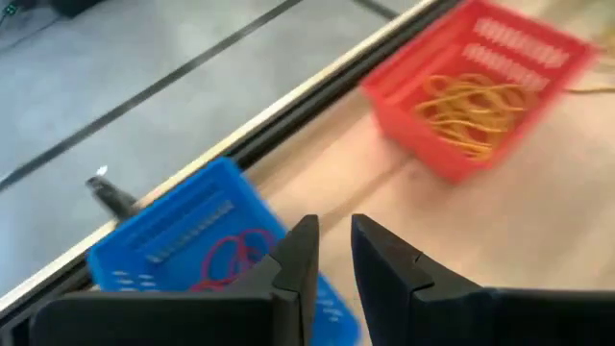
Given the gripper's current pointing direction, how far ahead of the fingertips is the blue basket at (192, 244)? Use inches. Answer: Estimated 4.9 inches.
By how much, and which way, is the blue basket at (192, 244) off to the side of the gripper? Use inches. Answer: Close to 4.2 inches to the left.
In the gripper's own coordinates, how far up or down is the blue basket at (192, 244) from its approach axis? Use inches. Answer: I'd say 3.4 inches down.
